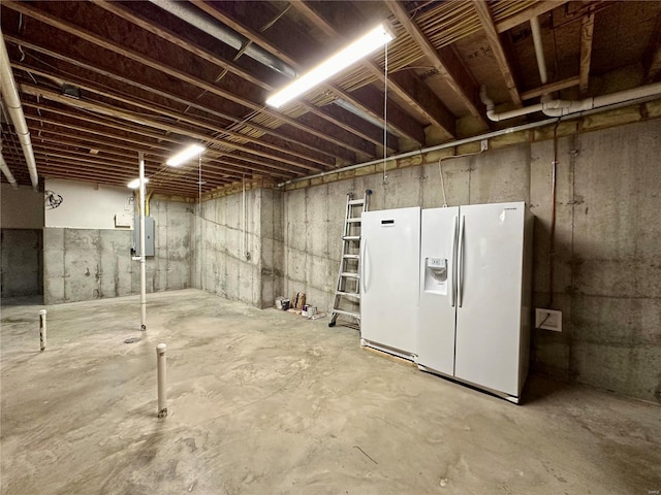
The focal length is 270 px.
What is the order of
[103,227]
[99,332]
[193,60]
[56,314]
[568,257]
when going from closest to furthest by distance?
[193,60] → [568,257] → [99,332] → [56,314] → [103,227]

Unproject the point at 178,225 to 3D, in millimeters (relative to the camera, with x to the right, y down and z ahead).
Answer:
(-4928, -718, 8648)

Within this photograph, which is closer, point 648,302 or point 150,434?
point 150,434

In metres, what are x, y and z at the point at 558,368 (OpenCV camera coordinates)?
(2.53, 1.35, 2.97)

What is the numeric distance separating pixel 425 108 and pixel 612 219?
7.21 ft

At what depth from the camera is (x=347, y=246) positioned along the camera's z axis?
16.2ft

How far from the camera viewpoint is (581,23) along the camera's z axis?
186 centimetres

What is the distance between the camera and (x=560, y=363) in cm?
296

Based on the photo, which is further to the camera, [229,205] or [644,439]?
[229,205]

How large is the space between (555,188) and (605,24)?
143 cm

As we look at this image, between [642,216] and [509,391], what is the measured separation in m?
2.10

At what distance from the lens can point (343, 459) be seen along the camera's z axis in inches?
72.5

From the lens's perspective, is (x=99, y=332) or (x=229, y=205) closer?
(x=99, y=332)

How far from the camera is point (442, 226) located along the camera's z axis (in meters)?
2.96

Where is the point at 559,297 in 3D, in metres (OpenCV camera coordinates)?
(2.53, 0.55, 2.96)

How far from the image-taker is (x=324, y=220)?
17.7ft

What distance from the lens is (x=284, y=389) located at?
2.72 metres

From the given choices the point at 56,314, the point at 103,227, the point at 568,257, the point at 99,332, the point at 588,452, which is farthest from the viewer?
the point at 103,227

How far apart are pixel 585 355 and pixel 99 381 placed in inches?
204

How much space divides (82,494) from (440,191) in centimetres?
441

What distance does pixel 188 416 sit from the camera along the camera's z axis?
7.57 ft

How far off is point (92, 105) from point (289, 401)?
3624 millimetres

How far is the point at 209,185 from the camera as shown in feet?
23.9
